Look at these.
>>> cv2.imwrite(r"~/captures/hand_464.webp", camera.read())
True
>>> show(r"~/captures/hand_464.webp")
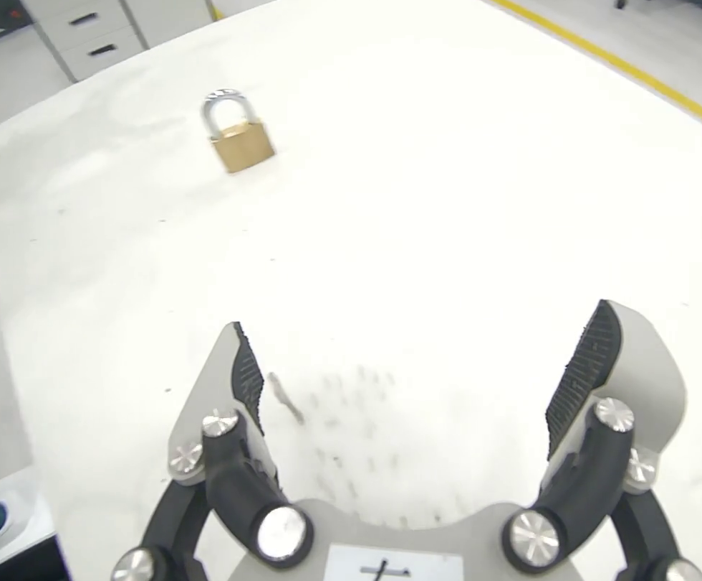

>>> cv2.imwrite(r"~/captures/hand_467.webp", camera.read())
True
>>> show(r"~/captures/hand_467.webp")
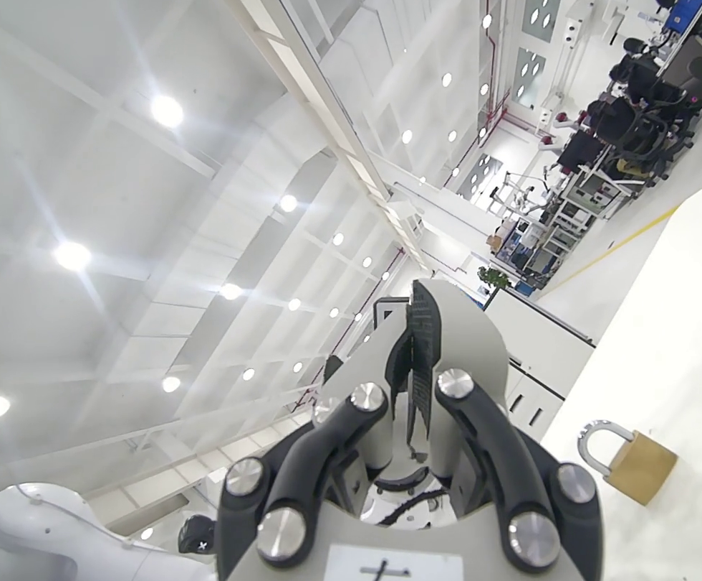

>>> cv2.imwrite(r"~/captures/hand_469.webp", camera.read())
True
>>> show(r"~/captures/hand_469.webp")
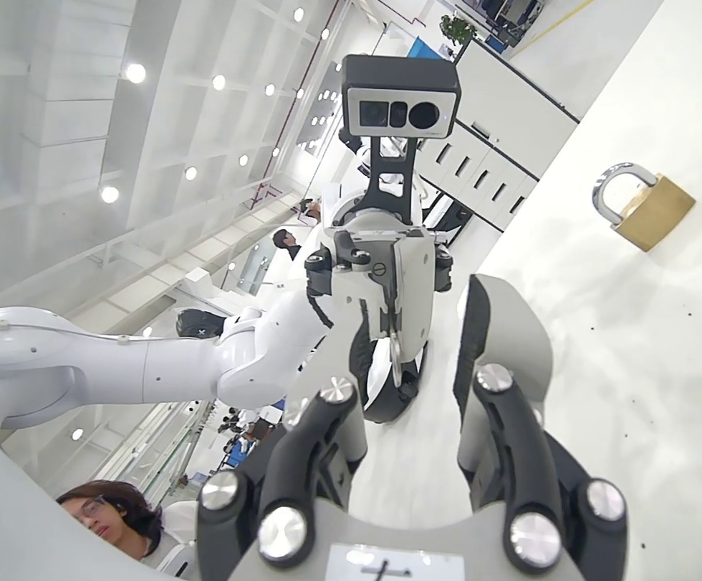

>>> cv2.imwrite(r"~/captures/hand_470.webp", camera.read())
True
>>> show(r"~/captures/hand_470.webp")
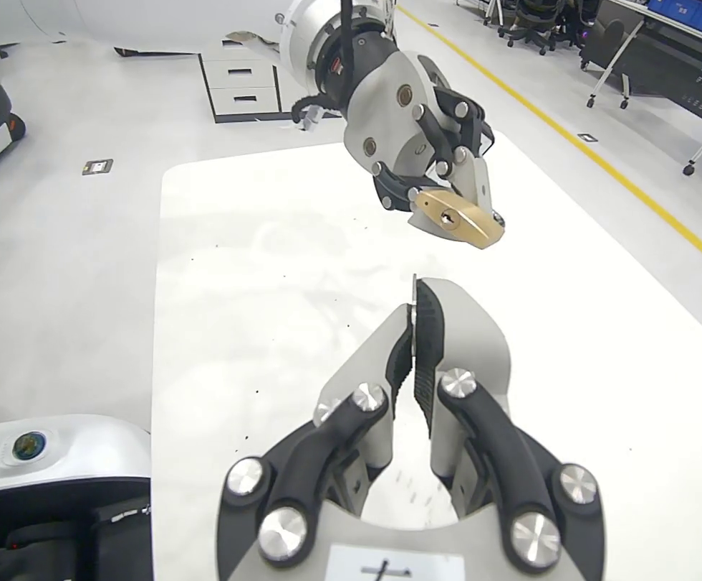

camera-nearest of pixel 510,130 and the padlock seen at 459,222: The padlock seen at 459,222
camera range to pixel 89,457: 29 inches
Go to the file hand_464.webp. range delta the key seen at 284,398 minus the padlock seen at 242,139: -3 inches
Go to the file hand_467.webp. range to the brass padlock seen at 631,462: 8 inches
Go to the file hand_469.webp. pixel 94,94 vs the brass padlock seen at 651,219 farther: Pixel 94,94
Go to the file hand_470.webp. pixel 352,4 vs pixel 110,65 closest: Pixel 352,4
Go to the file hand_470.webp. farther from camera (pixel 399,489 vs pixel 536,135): Pixel 536,135
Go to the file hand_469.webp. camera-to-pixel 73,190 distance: 139 inches
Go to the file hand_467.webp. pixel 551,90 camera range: 217 inches
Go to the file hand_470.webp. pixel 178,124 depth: 87 inches
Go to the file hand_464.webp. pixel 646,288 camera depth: 8 inches
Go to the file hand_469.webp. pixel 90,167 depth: 140 inches
